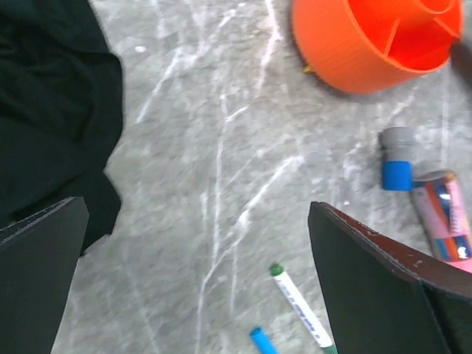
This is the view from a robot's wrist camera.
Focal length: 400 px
**Which vertical edge of the frame is the closest one to the black cloth located at column 7, row 76, left or right?
[A] right
[B] left**
B

**Splitting the image down the middle and listing items per half, on which half's list, right or left, does the black cloth located at column 7, row 76 not appear?
[A] left
[B] right**
B

